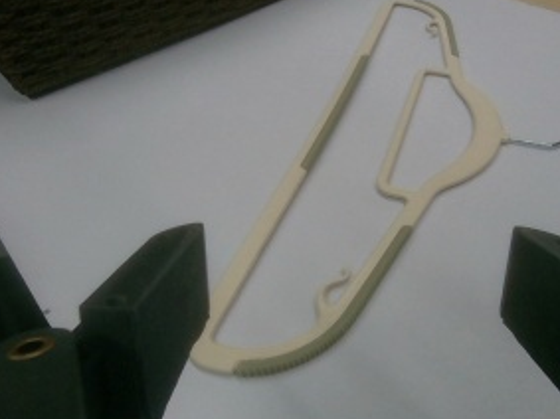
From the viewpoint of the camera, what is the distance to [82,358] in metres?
0.065

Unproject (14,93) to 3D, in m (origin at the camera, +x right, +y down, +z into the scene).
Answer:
(-0.219, -0.096, 0.377)

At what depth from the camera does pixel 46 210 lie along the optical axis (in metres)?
0.278

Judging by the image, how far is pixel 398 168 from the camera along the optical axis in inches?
10.81

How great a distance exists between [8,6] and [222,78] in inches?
6.10

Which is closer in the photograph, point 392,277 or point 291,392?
point 291,392

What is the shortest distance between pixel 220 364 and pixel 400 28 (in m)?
0.351

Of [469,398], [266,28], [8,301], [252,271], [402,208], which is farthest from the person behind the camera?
[266,28]

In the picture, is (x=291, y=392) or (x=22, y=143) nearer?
(x=291, y=392)

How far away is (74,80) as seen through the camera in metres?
0.382

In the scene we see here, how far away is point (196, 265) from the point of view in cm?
9.2

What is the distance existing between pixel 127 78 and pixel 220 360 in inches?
10.86

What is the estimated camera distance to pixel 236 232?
0.825ft

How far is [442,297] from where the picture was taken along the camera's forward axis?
0.209 metres

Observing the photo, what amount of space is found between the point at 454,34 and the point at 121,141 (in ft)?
1.001

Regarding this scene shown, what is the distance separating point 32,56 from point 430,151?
309 millimetres

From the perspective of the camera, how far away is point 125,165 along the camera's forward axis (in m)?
0.302

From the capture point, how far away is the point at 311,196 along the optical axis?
26.5cm

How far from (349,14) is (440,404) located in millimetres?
381

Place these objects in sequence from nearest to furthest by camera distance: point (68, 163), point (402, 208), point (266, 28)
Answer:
1. point (402, 208)
2. point (68, 163)
3. point (266, 28)

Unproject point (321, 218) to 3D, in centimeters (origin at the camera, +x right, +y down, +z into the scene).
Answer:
(2.5, 0.5, 25.2)

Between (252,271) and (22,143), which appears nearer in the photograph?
(252,271)

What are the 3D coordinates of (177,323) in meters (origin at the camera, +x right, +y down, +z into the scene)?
(-0.019, 0.021, 0.081)
